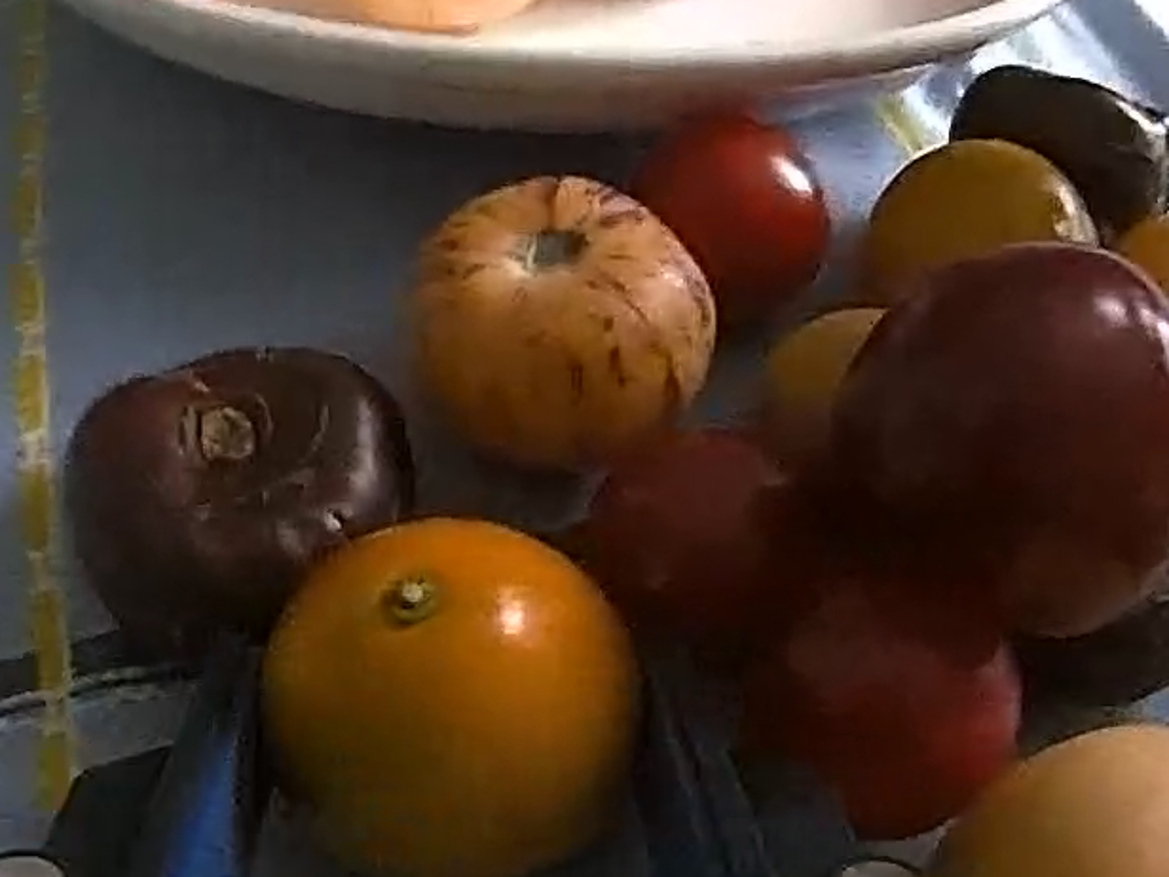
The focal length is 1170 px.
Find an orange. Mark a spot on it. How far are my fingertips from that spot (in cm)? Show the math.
Where the fingertips would meet: pixel (453, 676), depth ≈ 13.1 cm
Orange: pixel (452, 676), depth ≈ 10.3 cm
Forward = object depth - fingertip depth = 10.3 - 13.1 = -2.8 cm
Right of the fingertips ≈ 0.0 cm
Down from the fingertips ≈ -0.7 cm
Straight-line distance = sqrt(forward^2 + right^2 + down^2) = sqrt((-2.8)^2 + 0.0^2 + (-0.7)^2) = 2.9 cm
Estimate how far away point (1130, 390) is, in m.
0.098
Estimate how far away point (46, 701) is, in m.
0.132
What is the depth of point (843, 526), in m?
0.116
